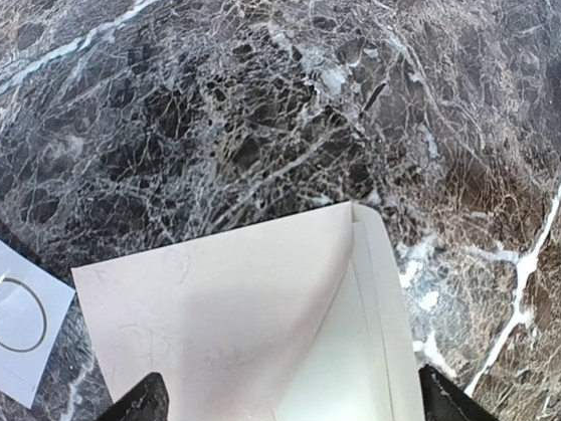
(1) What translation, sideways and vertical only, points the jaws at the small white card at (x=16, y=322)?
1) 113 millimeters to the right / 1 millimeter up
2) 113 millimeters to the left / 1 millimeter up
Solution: 2
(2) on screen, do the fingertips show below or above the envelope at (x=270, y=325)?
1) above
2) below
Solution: 2
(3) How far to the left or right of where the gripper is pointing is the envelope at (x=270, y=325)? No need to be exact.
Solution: 7 millimeters to the left
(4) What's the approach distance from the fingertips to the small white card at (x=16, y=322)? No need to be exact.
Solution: 16 millimeters
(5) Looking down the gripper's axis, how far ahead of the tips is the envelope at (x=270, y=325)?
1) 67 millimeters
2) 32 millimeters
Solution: 2
